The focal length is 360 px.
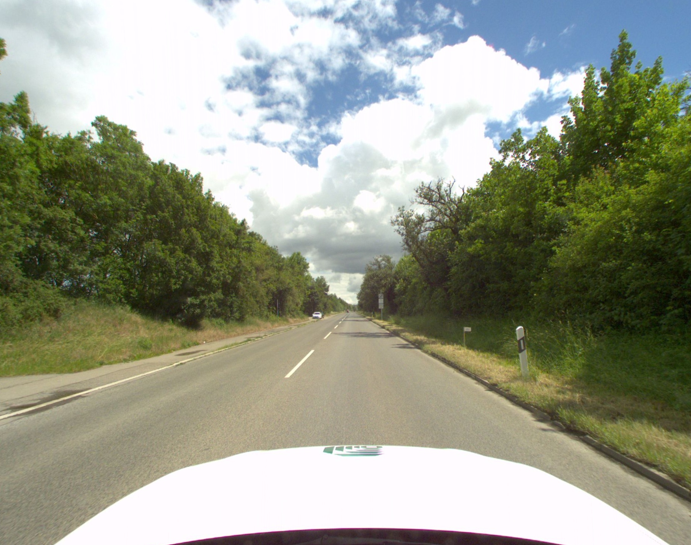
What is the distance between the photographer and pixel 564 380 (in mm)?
6921

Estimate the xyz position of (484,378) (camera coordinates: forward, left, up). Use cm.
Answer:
(740, -291, -219)

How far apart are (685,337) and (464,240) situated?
12.2 meters

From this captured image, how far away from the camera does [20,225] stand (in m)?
16.1

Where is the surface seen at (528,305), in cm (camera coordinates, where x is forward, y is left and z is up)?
(1567, -795, -146)

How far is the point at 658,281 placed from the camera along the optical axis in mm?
8243

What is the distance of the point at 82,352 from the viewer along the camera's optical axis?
11.8m

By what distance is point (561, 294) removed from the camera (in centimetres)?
1142

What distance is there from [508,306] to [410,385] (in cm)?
1182

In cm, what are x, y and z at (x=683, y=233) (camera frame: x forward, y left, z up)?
(845, -779, 88)

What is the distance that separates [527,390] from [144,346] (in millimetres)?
14248

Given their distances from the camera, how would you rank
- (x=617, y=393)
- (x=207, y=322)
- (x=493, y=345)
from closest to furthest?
(x=617, y=393)
(x=493, y=345)
(x=207, y=322)

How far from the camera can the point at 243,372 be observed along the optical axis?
365 inches

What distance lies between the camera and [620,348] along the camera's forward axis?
7.92m

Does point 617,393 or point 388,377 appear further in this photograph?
point 388,377

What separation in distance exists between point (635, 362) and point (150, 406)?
917 centimetres

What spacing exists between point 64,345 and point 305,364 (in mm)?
8211

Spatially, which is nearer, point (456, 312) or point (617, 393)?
point (617, 393)

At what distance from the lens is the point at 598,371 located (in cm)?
718

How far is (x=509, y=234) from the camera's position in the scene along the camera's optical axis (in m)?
18.4

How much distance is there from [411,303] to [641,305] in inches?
1332

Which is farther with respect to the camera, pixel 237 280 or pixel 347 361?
pixel 237 280

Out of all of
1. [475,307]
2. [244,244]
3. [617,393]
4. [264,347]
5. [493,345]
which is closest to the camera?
[617,393]
